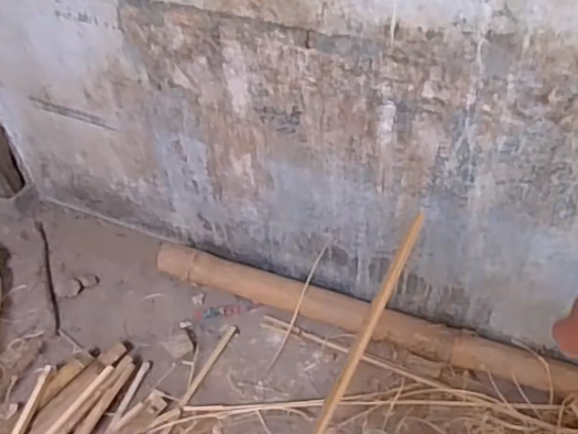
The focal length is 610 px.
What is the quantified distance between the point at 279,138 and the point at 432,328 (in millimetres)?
456

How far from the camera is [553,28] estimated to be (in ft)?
2.27

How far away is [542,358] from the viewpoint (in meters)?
1.06

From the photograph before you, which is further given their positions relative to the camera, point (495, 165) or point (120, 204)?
point (120, 204)

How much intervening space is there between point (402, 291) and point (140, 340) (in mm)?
521

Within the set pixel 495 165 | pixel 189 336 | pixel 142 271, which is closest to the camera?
pixel 495 165

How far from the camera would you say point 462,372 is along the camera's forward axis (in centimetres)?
113.0

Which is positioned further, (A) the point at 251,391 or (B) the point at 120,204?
(B) the point at 120,204

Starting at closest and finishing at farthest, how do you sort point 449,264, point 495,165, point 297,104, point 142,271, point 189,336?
point 495,165
point 297,104
point 449,264
point 189,336
point 142,271

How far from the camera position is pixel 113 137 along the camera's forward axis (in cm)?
120.5

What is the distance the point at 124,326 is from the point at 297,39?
27.59 inches

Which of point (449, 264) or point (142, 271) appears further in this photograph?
point (142, 271)

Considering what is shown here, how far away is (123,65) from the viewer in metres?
1.05

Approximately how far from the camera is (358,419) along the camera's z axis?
3.503 ft

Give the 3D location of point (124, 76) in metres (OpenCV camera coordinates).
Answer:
(-0.276, -0.238, 1.071)

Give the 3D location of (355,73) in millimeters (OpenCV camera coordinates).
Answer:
(93, -201, 858)

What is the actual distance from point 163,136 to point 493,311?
68.5cm

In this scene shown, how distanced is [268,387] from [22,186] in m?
0.76

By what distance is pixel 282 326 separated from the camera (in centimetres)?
121.9

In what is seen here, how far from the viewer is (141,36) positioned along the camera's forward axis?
0.99 metres

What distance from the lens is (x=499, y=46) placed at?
735mm

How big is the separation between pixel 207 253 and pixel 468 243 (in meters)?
0.56

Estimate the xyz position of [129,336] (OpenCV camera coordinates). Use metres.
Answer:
(-0.314, 0.237, 1.237)
